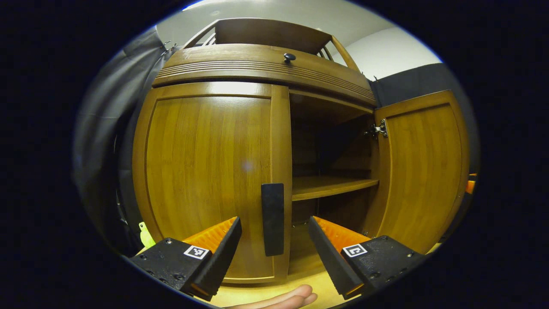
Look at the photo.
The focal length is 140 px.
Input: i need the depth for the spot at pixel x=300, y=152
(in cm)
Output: around 60.6cm
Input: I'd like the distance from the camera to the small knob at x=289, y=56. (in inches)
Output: around 8.7in
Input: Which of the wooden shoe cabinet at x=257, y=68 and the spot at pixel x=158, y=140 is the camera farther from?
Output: the wooden shoe cabinet at x=257, y=68
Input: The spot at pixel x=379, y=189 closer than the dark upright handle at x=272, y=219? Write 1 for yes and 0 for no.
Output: 0
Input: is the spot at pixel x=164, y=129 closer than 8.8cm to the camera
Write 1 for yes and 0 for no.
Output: 0
